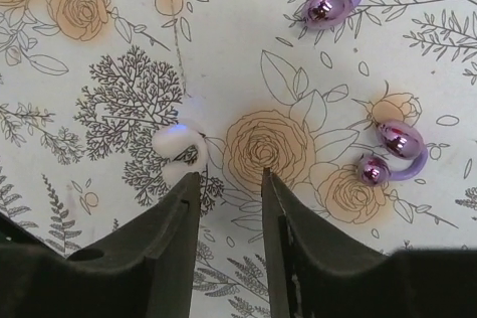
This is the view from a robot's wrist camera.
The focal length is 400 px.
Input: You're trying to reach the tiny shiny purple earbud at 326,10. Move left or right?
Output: right
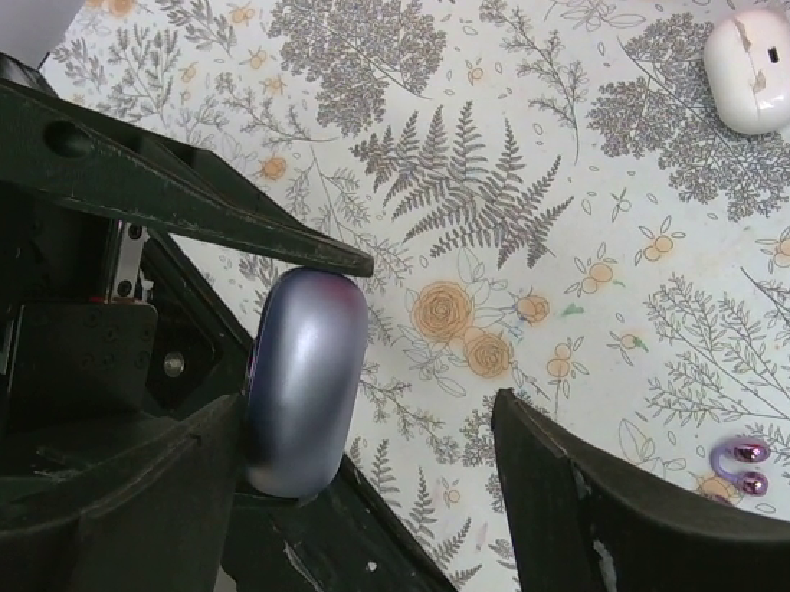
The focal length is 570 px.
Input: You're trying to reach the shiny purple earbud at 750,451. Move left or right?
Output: right
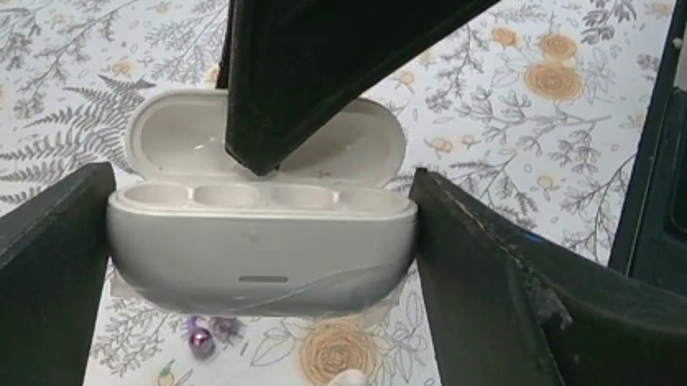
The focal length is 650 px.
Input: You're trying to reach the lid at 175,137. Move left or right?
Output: left
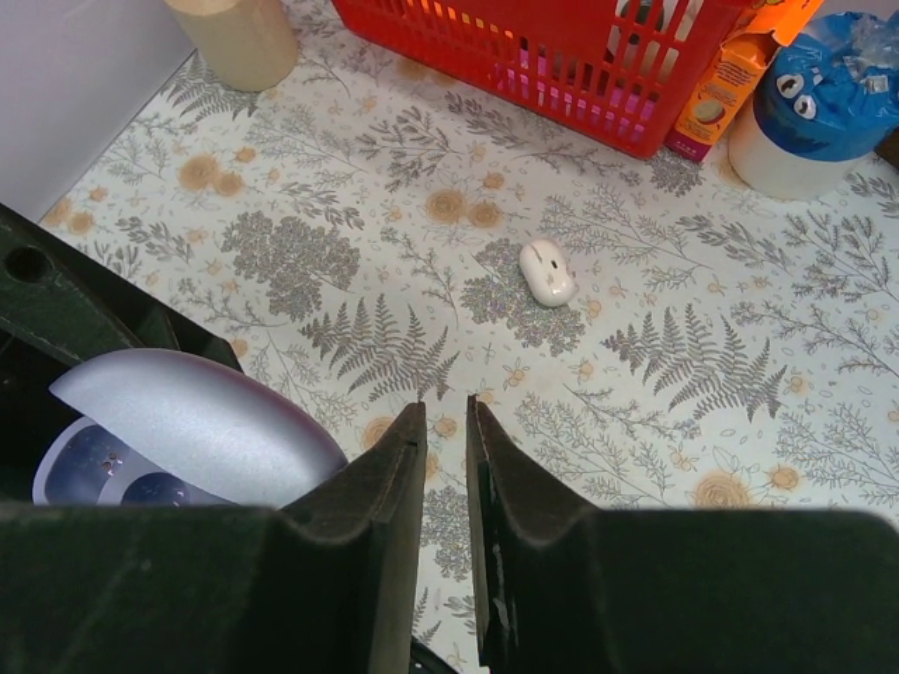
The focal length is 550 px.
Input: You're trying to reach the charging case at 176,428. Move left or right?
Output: left
